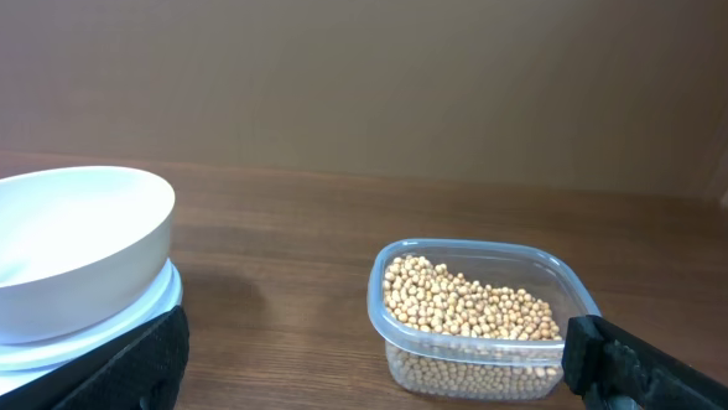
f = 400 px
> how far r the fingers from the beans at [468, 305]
0.235 m
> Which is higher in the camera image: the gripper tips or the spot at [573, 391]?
the gripper tips
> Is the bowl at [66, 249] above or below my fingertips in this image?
above
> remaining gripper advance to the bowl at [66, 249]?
0.216 m
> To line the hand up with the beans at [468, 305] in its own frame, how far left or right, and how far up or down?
0.065 m right, 0.143 m down
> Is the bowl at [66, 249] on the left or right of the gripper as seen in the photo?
left
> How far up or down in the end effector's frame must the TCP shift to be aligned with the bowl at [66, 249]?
0.121 m down
